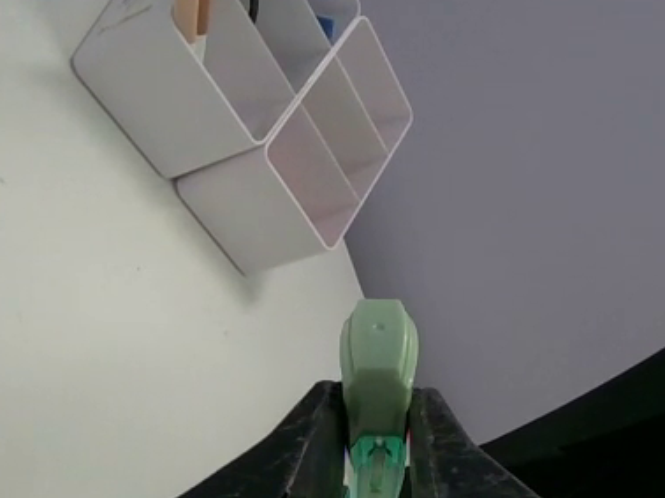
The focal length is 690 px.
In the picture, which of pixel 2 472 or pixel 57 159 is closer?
pixel 2 472

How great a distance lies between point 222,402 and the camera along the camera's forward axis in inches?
17.05

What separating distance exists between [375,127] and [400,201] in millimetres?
267

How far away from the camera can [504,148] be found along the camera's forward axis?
2.449ft

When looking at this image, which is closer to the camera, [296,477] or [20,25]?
[296,477]

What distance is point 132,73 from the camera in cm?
40.8

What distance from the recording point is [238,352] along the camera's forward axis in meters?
0.47

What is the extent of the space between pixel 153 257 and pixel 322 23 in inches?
8.16

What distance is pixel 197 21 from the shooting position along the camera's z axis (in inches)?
15.58

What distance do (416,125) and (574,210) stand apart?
0.20 metres

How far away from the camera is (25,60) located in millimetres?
380

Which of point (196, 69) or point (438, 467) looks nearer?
point (438, 467)

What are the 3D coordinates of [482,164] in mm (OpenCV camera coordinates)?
(166, -92, 756)

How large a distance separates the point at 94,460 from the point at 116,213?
0.14 meters

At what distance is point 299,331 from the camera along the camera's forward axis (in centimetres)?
56.7

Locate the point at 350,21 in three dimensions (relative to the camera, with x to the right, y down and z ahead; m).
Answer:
(0.015, -0.162, 0.515)

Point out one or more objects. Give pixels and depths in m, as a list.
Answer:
- white organiser tray (153,90): 0.414 m

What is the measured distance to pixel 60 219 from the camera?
36.2 centimetres
